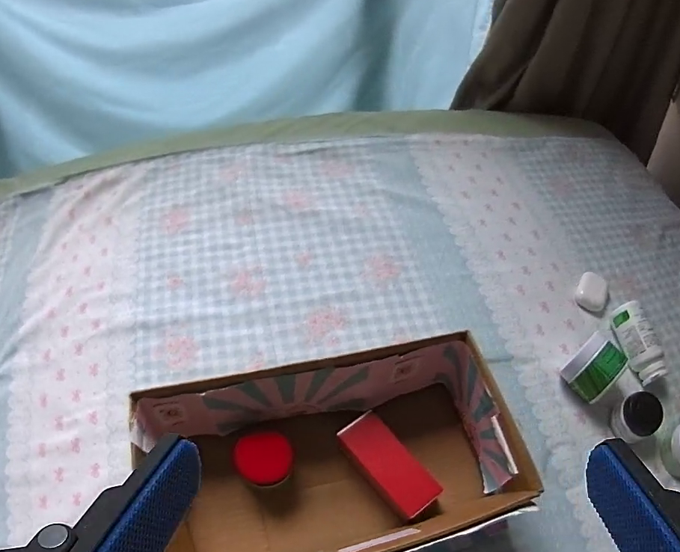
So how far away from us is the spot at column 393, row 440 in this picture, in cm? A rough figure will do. 40 centimetres.
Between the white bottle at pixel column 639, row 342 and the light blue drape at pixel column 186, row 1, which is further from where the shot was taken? The light blue drape.
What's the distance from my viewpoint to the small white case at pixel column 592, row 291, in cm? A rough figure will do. 55 centimetres.
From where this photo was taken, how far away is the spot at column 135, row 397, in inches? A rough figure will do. 14 inches.
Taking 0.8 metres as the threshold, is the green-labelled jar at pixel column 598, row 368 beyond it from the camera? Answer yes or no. No.
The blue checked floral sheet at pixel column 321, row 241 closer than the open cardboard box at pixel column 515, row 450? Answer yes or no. No.
